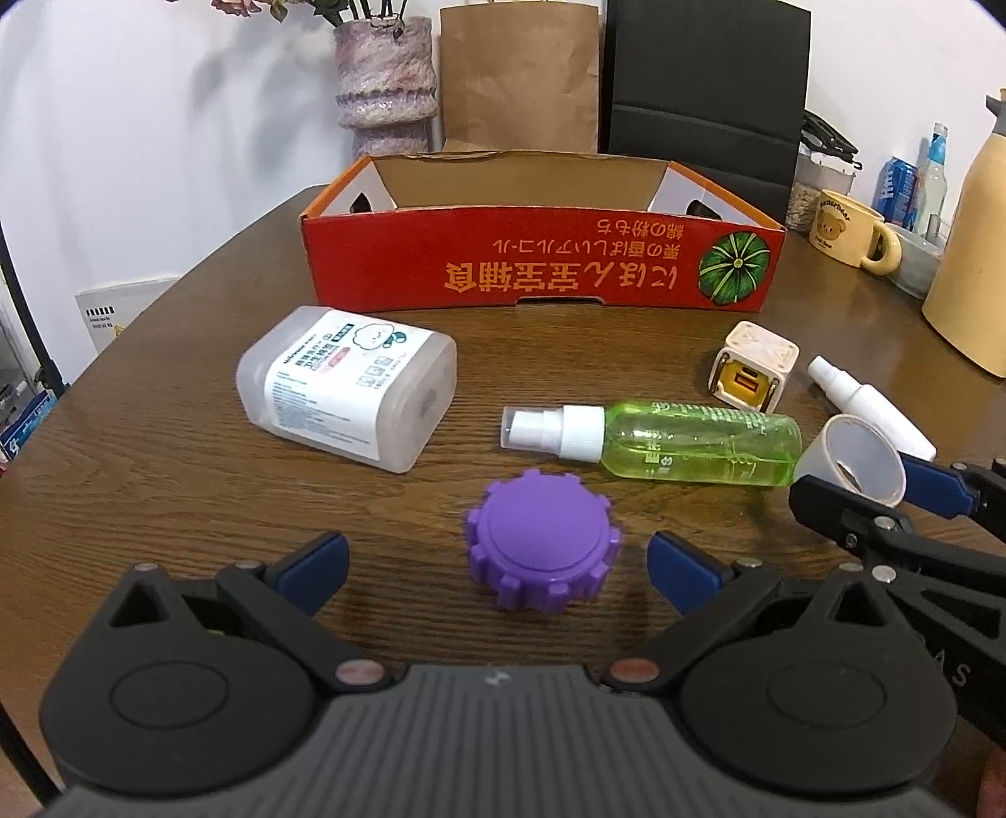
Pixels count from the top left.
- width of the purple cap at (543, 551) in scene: 5.2 centimeters
